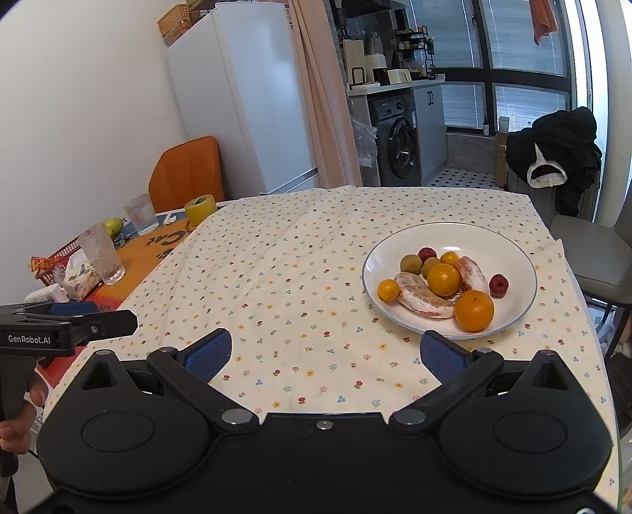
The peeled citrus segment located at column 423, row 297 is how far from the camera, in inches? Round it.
about 12in
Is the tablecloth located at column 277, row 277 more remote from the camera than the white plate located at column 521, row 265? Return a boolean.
true
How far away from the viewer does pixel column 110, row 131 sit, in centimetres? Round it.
about 100cm
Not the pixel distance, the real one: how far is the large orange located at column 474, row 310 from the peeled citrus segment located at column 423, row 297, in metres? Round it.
about 0.06m
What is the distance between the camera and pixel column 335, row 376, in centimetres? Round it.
about 27cm
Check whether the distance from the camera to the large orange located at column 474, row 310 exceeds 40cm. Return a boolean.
false
